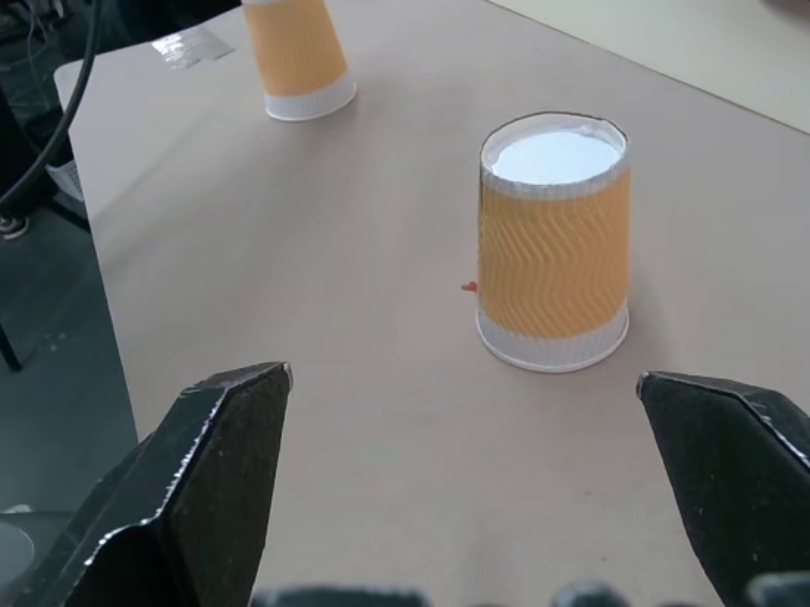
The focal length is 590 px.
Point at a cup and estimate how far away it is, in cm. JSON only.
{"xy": [553, 226], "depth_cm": 20.0}
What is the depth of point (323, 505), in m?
0.22
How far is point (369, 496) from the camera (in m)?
0.22
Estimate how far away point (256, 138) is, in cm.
43.3
